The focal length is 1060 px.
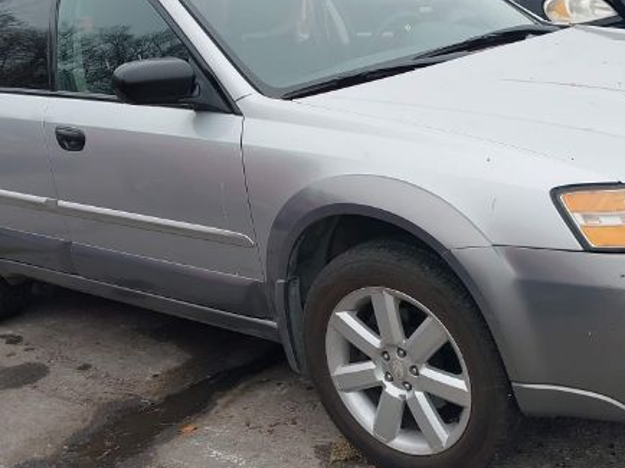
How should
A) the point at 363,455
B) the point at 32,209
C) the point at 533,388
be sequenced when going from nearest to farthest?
the point at 533,388, the point at 363,455, the point at 32,209

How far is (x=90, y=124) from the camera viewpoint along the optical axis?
406 cm

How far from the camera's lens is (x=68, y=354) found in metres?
4.86

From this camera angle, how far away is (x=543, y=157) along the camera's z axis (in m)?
2.81

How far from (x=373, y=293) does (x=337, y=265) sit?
15 cm

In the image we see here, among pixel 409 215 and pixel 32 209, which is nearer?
pixel 409 215

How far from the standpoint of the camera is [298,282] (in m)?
3.45

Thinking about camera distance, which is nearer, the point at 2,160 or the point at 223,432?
the point at 223,432

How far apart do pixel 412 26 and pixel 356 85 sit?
2.07 feet

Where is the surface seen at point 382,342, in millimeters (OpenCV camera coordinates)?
(209, 322, 3166)

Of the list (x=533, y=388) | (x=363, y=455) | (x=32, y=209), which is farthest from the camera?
(x=32, y=209)

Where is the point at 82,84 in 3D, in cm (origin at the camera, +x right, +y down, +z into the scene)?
(-90, -59, 421)

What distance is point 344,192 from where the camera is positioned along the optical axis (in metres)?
3.13

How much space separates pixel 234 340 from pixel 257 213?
52.4 inches

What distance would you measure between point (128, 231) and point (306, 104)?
99 cm

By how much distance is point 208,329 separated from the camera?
16.0 feet

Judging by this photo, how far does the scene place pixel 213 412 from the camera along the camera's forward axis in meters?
4.01

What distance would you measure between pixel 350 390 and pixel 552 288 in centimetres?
86

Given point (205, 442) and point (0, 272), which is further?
point (0, 272)

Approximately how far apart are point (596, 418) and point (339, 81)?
4.68 ft

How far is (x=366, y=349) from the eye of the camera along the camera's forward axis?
3.21 metres

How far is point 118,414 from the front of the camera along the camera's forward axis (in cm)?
414

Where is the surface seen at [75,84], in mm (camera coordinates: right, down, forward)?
(-934, -591, 4241)
